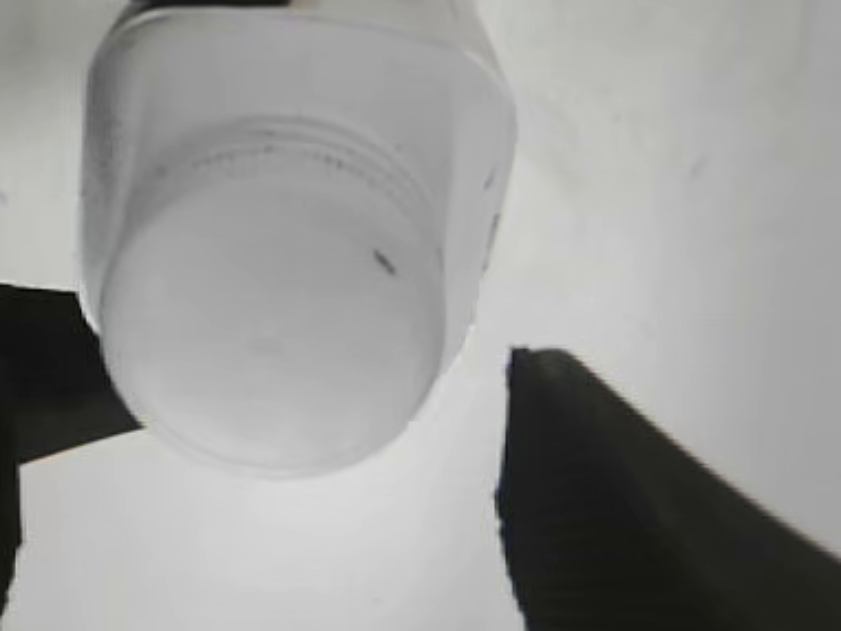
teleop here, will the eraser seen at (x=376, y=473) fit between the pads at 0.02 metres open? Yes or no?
I can't tell, because I don't see any eraser.

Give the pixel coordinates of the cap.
(x=270, y=325)

